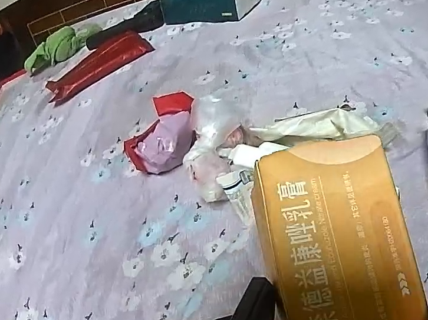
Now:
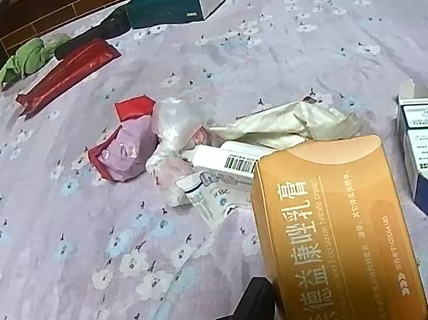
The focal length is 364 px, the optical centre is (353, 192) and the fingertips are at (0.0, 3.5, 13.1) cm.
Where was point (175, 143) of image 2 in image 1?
[214, 140]
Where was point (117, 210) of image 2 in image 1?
[150, 201]
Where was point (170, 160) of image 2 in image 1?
[208, 156]
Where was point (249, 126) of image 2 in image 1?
[288, 129]
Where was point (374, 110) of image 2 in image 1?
[406, 120]
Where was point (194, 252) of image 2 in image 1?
[228, 247]
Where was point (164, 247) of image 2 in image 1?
[197, 240]
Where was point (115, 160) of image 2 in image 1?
[151, 153]
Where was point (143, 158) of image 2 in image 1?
[179, 153]
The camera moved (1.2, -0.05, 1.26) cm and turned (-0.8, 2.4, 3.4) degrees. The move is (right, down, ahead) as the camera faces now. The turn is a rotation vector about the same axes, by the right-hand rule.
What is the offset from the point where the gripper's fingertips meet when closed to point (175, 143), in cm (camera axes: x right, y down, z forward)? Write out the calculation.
In image 1: (214, 140)
Lens distortion: too large to triangulate
Estimated depth: about 25.8 cm
Right of the camera: about -13.8 cm
Down from the camera: about -3.8 cm
Offset = (right, down, depth) - fingertips = (-13.8, -3.8, 25.8) - (0.0, 3.5, 13.1) = (-13.8, -7.3, 12.7) cm
Between the fingers? no
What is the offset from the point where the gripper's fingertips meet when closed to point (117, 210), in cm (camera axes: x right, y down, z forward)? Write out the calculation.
In image 1: (150, 201)
Lens distortion: too large to triangulate
Estimated depth: about 25.4 cm
Right of the camera: about -19.4 cm
Down from the camera: about 1.5 cm
Offset = (right, down, depth) - fingertips = (-19.4, 1.5, 25.4) - (0.0, 3.5, 13.1) = (-19.4, -2.0, 12.3) cm
Between the fingers? no
